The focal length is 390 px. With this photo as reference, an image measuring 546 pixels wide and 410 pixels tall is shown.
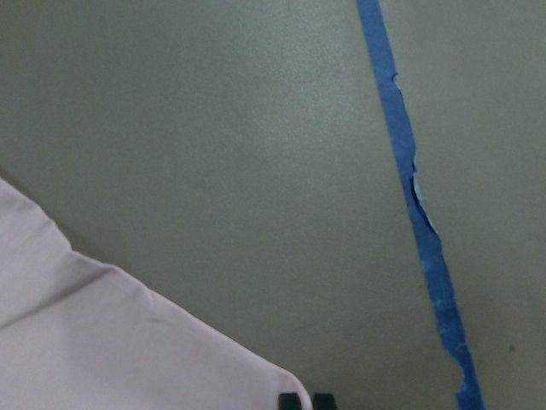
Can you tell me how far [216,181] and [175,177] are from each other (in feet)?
0.059

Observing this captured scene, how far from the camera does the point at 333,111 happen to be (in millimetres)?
173

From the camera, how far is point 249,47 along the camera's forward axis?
0.588 feet

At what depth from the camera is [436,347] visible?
0.509 ft

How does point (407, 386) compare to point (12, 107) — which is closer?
point (407, 386)

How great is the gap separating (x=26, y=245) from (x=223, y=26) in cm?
12.9

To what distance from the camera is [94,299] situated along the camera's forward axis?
162 mm

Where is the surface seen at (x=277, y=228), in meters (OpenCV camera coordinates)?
(0.001, 0.010, 0.165)

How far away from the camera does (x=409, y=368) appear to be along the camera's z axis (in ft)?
0.506

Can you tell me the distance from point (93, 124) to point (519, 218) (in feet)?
0.612

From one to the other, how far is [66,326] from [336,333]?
11.0 cm

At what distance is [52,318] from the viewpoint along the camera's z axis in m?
0.162

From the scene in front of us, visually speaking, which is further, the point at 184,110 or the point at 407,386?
the point at 184,110

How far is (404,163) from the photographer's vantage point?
6.61 inches

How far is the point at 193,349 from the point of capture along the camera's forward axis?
0.516 ft

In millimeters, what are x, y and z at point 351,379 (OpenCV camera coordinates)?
(30, 69, 154)

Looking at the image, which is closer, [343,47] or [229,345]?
[229,345]

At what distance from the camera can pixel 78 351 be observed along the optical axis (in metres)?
0.160

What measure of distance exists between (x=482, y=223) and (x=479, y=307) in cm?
3.4

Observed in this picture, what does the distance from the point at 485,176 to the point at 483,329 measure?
6.2cm

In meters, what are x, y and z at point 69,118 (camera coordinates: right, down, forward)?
(-0.092, -0.038, 0.176)
